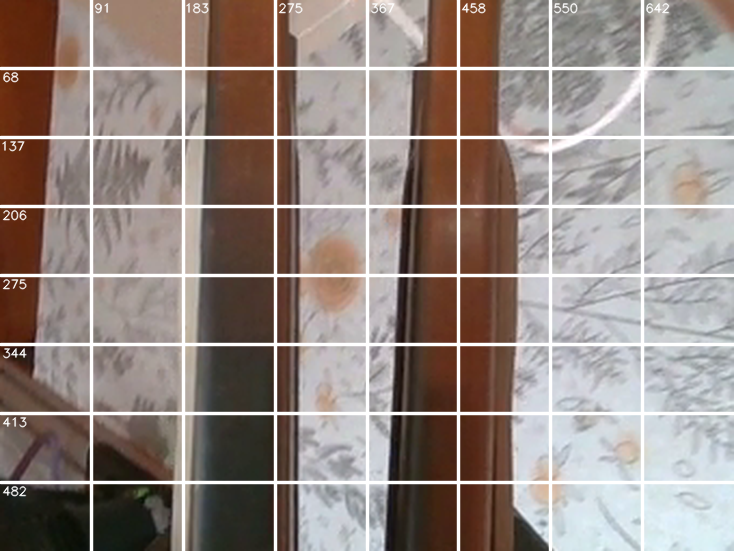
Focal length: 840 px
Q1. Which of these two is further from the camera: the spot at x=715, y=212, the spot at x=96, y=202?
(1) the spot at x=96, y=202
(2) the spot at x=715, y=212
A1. (1) the spot at x=96, y=202

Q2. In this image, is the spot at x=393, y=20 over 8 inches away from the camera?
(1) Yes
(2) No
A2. (1) Yes

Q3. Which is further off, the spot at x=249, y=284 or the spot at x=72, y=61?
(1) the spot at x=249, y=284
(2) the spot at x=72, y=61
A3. (2) the spot at x=72, y=61

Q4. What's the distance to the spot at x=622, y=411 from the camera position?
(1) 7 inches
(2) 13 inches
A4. (2) 13 inches

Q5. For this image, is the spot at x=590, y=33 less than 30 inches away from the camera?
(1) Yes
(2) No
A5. (1) Yes

